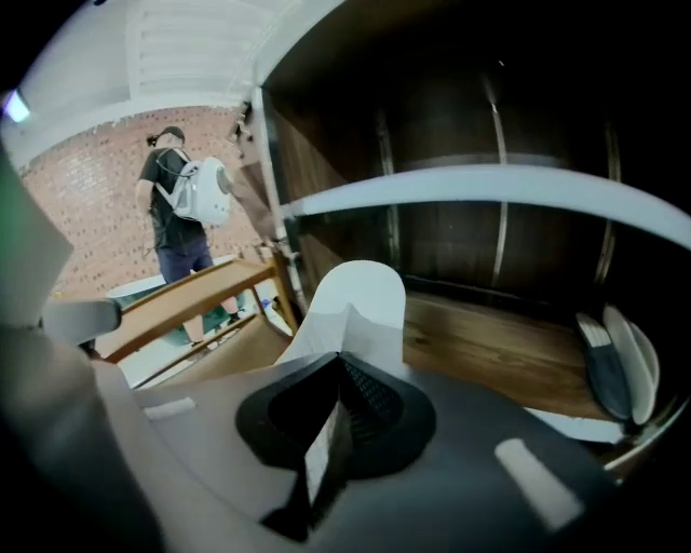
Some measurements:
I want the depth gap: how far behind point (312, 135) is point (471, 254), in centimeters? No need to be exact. 16
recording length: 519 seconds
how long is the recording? 519 seconds
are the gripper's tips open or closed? closed at the tips
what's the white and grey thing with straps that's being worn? a backpack
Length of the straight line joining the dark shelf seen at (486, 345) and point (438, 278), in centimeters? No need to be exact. 32
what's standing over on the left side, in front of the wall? it's a person in dark clothes and a cap.
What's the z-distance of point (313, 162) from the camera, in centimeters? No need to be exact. 30
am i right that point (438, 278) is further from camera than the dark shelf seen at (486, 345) Yes.
